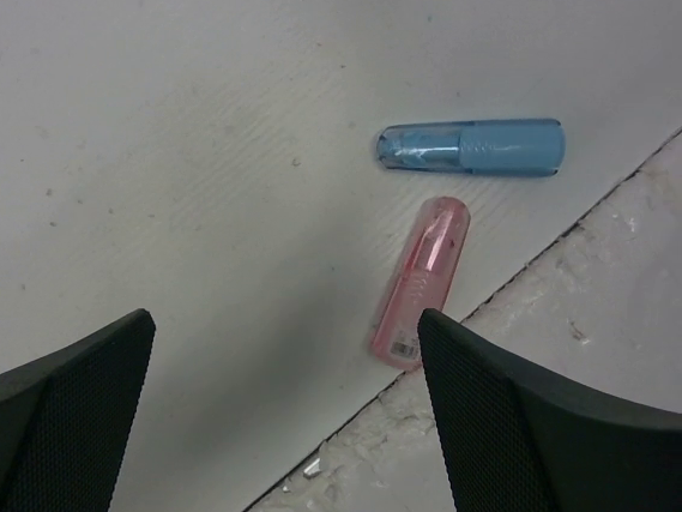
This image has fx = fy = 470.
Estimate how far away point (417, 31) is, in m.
0.22
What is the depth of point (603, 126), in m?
0.22
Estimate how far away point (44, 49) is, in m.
0.22
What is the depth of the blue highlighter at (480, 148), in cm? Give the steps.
Actual size ≈ 8.5 cm
Edges: (376, 148), (563, 148)
Size in pixels = 563 - 376 = 187 px
Distance = focal length · actual size / size in pixels = 470 · 8.5 / 187 = 21.4 cm
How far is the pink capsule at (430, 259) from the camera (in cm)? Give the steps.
Actual size ≈ 8.5 cm
Edges: (393, 364), (452, 198)
Size in pixels = √((452 - 393)² + (364 - 198)²) = 176 px
Distance = focal length · actual size / size in pixels = 470 · 8.5 / 176 = 22.7 cm
